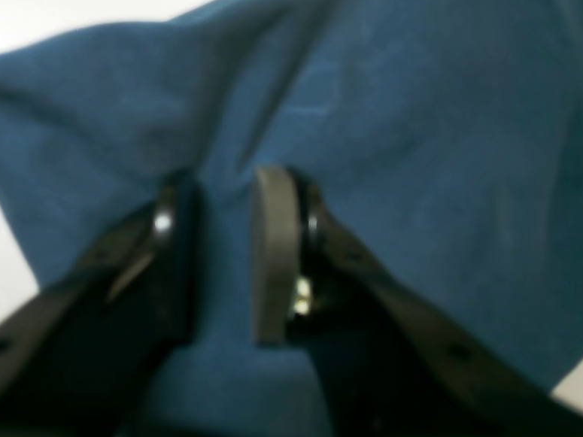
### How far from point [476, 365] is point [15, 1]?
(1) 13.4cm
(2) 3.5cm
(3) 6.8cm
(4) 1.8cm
(1) 13.4cm

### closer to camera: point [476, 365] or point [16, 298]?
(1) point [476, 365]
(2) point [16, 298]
(1) point [476, 365]

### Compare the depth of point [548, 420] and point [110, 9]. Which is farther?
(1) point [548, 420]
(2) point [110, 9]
(2) point [110, 9]

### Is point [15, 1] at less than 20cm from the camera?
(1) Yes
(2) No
(1) Yes

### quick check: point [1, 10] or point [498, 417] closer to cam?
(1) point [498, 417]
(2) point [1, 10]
(1) point [498, 417]

